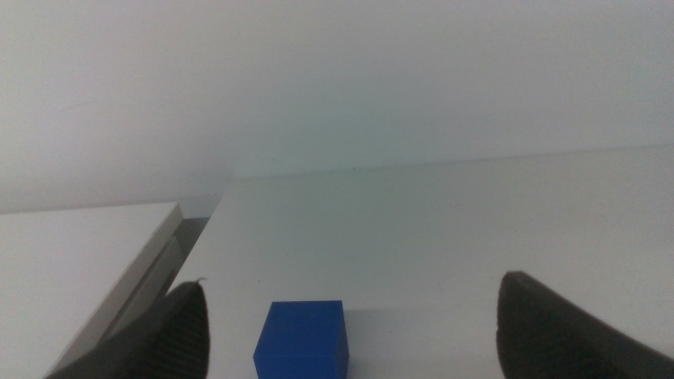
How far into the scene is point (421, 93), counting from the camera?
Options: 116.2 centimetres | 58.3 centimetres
58.3 centimetres
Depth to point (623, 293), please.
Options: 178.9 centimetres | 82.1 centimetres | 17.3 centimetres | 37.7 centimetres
37.7 centimetres
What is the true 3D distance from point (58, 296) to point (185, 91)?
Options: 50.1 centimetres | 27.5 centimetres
27.5 centimetres
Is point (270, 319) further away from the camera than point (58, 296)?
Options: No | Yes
No
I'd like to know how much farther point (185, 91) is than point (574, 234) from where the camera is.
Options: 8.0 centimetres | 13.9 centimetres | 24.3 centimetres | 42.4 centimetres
13.9 centimetres
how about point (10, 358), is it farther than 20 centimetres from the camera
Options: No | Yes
Yes
